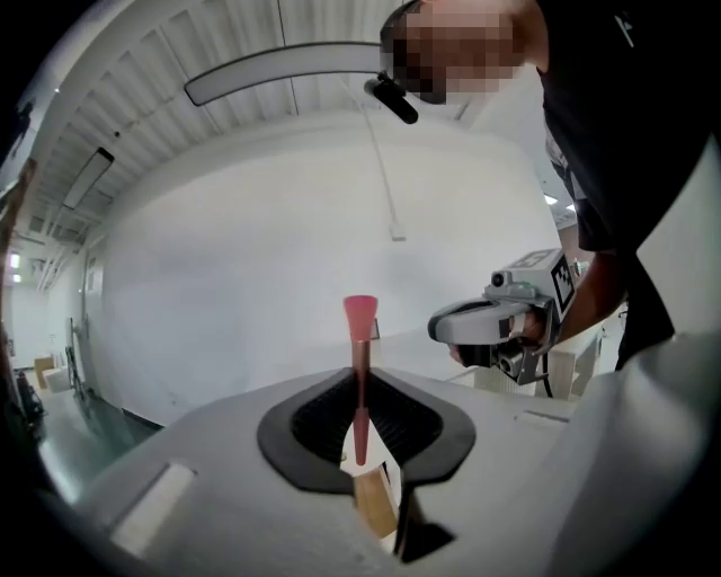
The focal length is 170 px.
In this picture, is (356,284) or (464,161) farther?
(464,161)

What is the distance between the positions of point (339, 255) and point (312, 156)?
944 millimetres

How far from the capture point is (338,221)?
1.093 meters

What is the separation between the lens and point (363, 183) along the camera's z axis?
115.2 centimetres

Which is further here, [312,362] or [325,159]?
[325,159]

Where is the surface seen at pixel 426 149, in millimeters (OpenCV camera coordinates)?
(610, -1257, 1247)

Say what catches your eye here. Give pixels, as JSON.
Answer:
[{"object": "slim pink-red makeup stick", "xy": [362, 327]}]

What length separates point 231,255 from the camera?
3.453ft

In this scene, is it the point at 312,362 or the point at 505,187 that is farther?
the point at 505,187

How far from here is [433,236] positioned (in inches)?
43.57

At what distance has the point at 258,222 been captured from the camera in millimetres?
1090

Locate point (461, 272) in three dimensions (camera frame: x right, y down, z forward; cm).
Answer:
(70.7, -9.9, 107.9)

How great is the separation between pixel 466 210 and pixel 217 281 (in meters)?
1.978

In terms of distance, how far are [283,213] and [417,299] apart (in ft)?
3.580

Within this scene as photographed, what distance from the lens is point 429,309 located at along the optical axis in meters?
1.028

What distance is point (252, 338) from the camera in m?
0.973

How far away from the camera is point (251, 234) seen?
1075 millimetres

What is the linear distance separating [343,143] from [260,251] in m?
1.153
